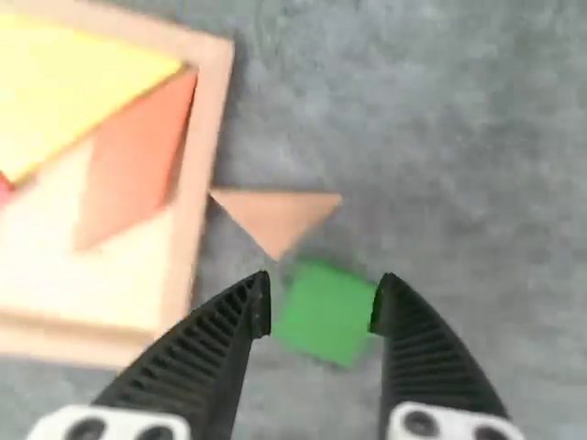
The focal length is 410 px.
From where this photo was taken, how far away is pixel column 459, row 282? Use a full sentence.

The range from the camera to pixel column 459, row 282 is 18 cm.

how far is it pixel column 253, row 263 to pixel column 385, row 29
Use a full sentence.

The segment joining pixel column 253, row 263 and pixel column 385, row 29 has a length of 10 cm.

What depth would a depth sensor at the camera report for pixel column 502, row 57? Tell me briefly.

Pixel column 502, row 57 sits 16 cm from the camera.

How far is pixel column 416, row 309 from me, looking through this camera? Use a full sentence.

Seen from the camera, pixel column 416, row 309 lies at a depth of 11 cm.

